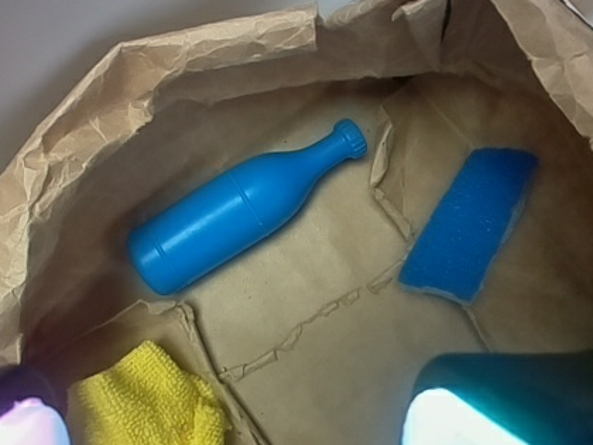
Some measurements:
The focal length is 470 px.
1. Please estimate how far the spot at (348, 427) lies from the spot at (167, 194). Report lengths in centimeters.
13.0 cm
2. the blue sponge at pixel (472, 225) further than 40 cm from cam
No
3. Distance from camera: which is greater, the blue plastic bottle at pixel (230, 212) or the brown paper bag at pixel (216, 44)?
The blue plastic bottle
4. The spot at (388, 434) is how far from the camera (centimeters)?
20.6 cm
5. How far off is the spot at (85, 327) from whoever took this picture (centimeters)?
20.6 cm
